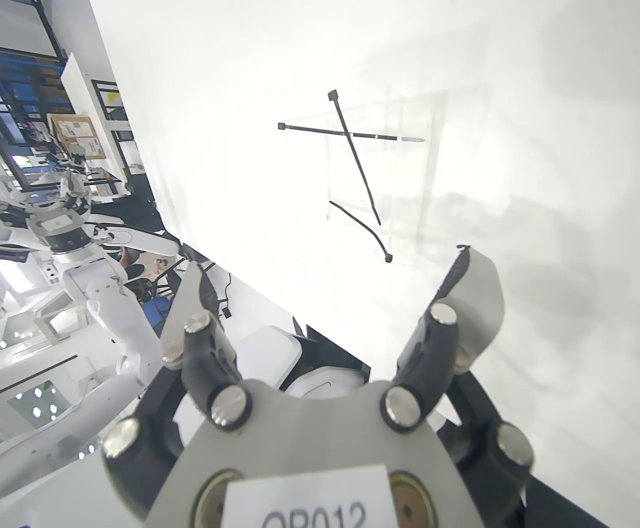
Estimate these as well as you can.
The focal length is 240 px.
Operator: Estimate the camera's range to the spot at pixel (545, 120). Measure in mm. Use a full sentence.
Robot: The z-distance from the camera to the spot at pixel (545, 120) is 110 mm.
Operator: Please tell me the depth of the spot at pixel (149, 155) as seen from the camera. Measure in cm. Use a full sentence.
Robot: The spot at pixel (149, 155) has a depth from the camera of 54.6 cm.
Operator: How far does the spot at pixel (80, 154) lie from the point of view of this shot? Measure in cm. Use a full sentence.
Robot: Along the camera's viewing axis, the spot at pixel (80, 154) is 124.3 cm out.
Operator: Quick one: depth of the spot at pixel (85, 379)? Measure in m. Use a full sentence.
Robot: In this image, the depth of the spot at pixel (85, 379) is roughly 3.977 m.
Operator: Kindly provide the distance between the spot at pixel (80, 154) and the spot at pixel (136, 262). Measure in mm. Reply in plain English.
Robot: Straight-line distance, the spot at pixel (80, 154) to the spot at pixel (136, 262): 1642 mm.
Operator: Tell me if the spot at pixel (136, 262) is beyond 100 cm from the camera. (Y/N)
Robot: Y
